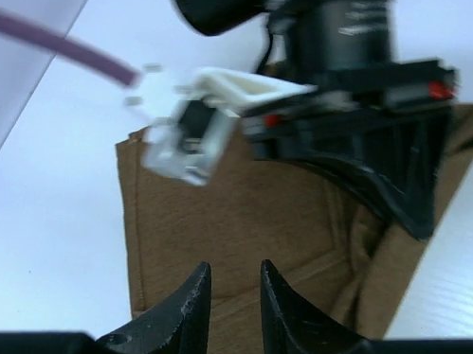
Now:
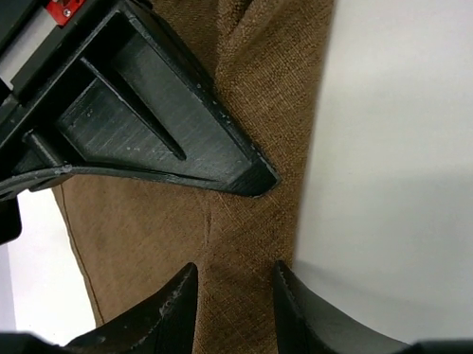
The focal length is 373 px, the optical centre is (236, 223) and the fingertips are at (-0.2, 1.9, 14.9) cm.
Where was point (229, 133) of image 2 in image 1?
[428, 202]
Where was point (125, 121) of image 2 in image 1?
[391, 158]
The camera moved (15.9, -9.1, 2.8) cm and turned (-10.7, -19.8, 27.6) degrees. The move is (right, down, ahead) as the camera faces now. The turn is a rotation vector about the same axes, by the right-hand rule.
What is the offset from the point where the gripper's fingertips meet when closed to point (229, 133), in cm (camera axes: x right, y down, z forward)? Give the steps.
In image 1: (428, 202)
Lens distortion: small
Without the rotation = (428, 202) rotated by (10.7, 19.8, -27.6) degrees = (583, -43)
Parallax in x = 583 - 229 = 354 px
Pixels from centre = 583 - 236 = 347 px
Depth = (focal length · move right - pixels from centre · move ahead) / parallax = (373 · 15.9 - 347 · 2.8) / 354 = (5930.7 - 971.6) / 354 = 4959.1 / 354 = 14.0 cm
Right of the camera = (x - centre x) · depth / focal length = (229 - 236) · 14.0 / 373 = -0.3 cm
Down from the camera = (y - centre y) · depth / focal length = (133 - 223) · 14.0 / 373 = -3.4 cm
From the fingertips = (right, down, depth) - fingertips = (-0.3, -3.4, 14.0) - (-0.2, 1.9, 14.9) = (-0.1, -5.3, -0.9) cm
Between the fingers? no
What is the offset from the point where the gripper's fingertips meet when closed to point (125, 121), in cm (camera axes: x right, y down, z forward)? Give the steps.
In image 1: (391, 158)
Lens distortion: small
Without the rotation = (391, 158) rotated by (10.7, 19.8, -27.6) degrees = (503, -64)
Parallax in x = 503 - 125 = 378 px
Pixels from centre = 503 - 236 = 267 px
Depth = (focal length · move right - pixels from centre · move ahead) / parallax = (373 · 15.9 - 267 · 2.8) / 378 = (5930.7 - 747.6) / 378 = 5183.1 / 378 = 13.7 cm
Right of the camera = (x - centre x) · depth / focal length = (125 - 236) · 13.7 / 373 = -4.1 cm
Down from the camera = (y - centre y) · depth / focal length = (121 - 223) · 13.7 / 373 = -3.7 cm
From the fingertips = (right, down, depth) - fingertips = (-4.1, -3.7, 13.7) - (-0.2, 1.9, 14.9) = (-3.9, -5.6, -1.2) cm
Between the fingers? no
